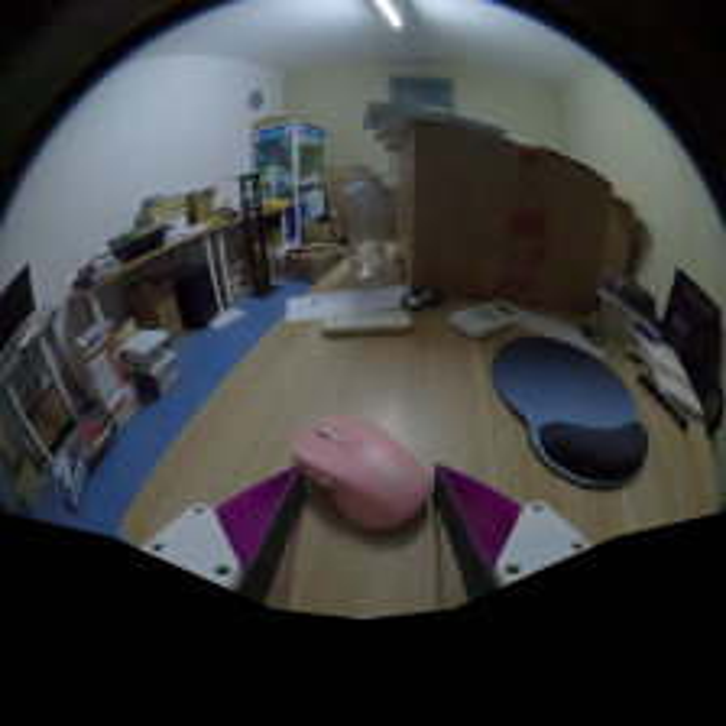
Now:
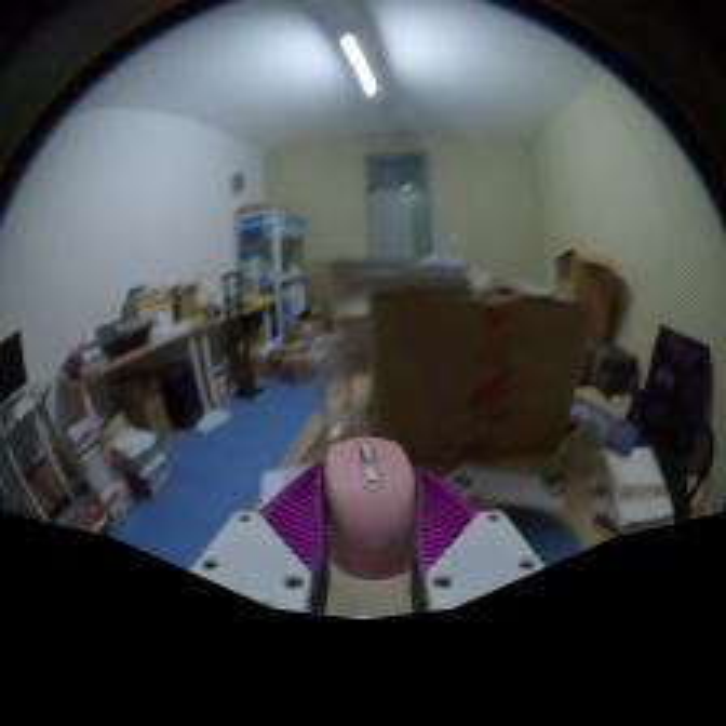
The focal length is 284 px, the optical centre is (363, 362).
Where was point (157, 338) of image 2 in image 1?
[172, 239]
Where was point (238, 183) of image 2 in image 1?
[255, 100]
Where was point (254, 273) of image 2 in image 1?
[272, 179]
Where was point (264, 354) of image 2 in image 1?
[280, 254]
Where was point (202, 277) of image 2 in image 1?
[218, 183]
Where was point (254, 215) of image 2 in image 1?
[273, 126]
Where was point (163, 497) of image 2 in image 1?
[173, 396]
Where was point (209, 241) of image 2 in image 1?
[225, 152]
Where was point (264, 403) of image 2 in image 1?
[279, 300]
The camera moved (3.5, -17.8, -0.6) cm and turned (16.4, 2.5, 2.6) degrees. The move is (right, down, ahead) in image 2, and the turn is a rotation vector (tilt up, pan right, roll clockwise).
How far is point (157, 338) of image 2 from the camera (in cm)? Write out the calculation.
In image 1: (172, 239)
Lens distortion: too large to triangulate
Depth ≈ 163.4 cm
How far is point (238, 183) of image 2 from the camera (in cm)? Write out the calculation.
In image 1: (255, 100)
Lens distortion: too large to triangulate
Depth ≈ 286.8 cm
